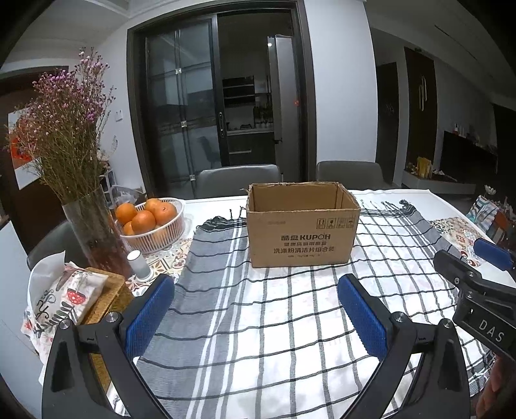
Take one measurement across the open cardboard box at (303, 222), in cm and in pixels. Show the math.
True span ≈ 20.5 cm
Edge pixels: (302, 182), (305, 266)
Apparent span = √((305 − 302)² + (266 − 182)²) = 84 px
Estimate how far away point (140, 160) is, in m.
1.52
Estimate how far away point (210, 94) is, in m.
1.36
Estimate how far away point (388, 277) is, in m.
0.37
